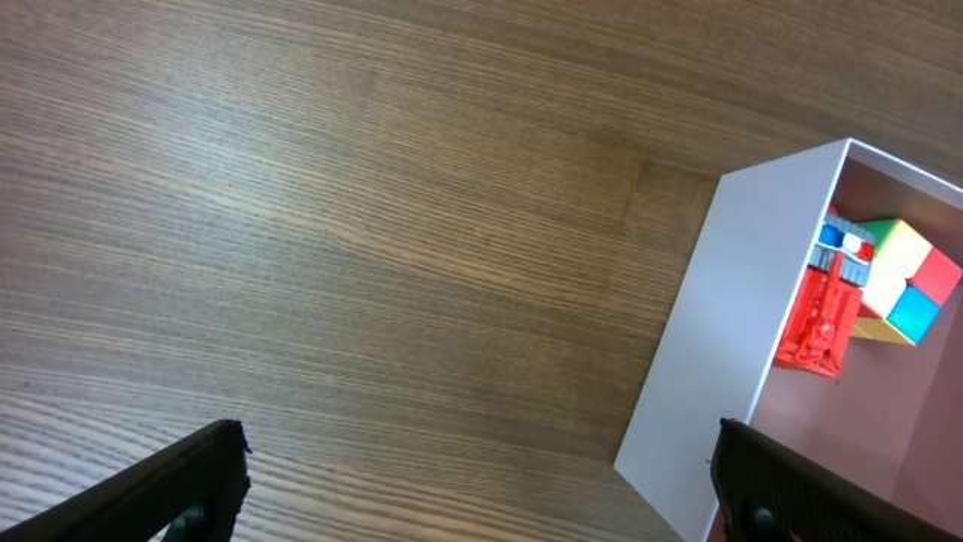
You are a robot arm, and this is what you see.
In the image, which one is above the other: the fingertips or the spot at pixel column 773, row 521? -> the fingertips
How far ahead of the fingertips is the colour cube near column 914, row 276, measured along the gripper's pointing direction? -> 160 millimetres
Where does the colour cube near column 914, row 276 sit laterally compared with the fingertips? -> 230 millimetres right
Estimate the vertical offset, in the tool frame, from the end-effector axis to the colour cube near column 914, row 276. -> 43 millimetres down
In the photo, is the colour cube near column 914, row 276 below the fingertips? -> no
